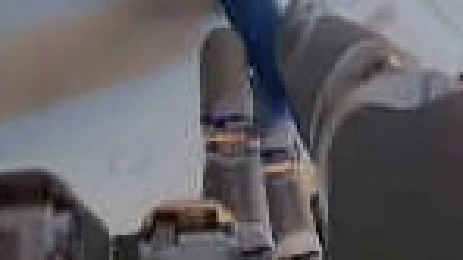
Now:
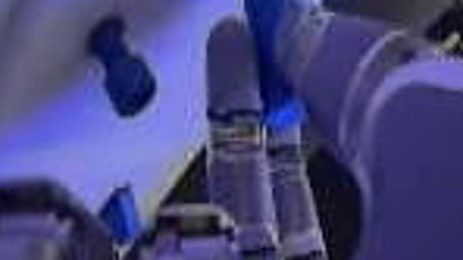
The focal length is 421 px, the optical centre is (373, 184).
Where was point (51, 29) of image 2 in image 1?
out of view
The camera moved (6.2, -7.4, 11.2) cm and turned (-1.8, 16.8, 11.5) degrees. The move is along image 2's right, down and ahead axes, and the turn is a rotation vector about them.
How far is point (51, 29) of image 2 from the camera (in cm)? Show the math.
Match in image 1: out of view, so can't triangulate
Depth ≈ 8.7 cm
